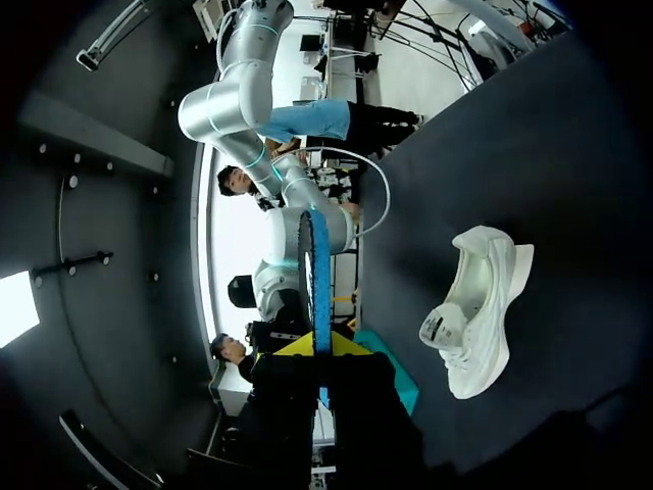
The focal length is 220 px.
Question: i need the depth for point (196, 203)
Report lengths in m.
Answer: It's 2.611 m away.

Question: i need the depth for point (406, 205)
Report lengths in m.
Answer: It's 0.579 m away.

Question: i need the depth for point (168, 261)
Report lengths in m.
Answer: It's 2.609 m away.

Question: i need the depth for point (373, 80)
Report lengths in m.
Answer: It's 2.503 m away.

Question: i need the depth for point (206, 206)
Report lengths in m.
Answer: It's 2.807 m away.

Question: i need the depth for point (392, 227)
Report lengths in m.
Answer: It's 0.683 m away.

